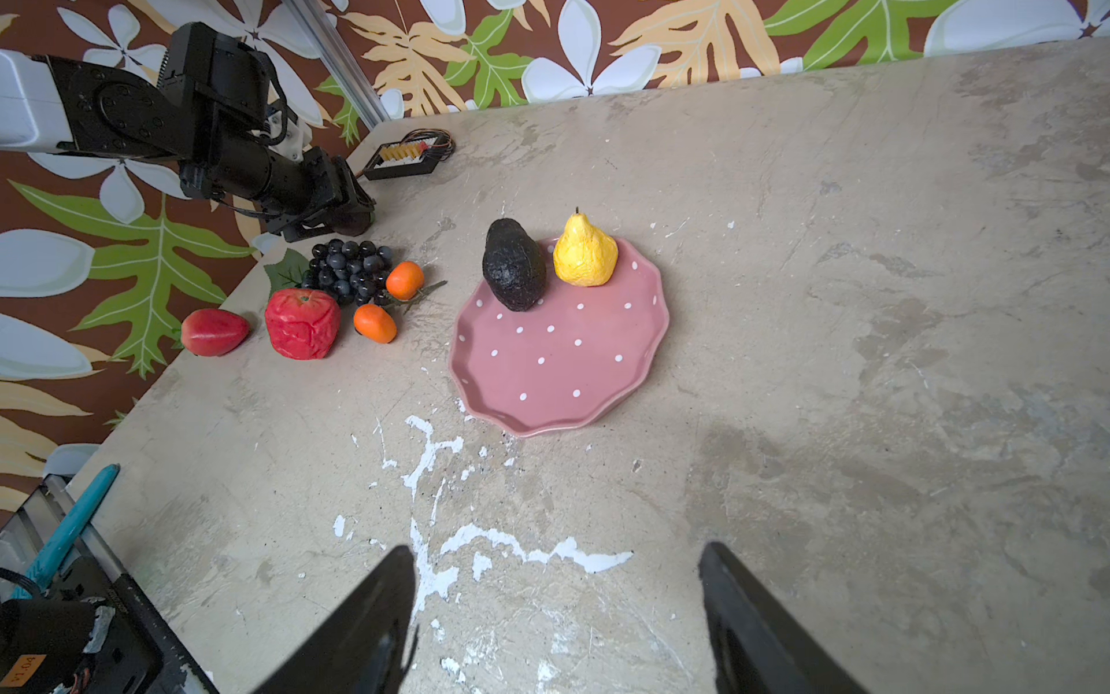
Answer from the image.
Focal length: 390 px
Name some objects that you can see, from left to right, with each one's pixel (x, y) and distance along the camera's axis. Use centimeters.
green leaf: [156, 268]; 56.9 cm
red fruit: [208, 332]; 49.8 cm
red fruit: [302, 324]; 40.5 cm
green leaf: [347, 118]; 77.3 cm
black electronic component: [420, 151]; 59.5 cm
green leaf: [493, 74]; 63.9 cm
black avocado: [514, 264]; 33.6 cm
pink polka dot plate: [563, 362]; 32.9 cm
yellow pear: [584, 255]; 32.7 cm

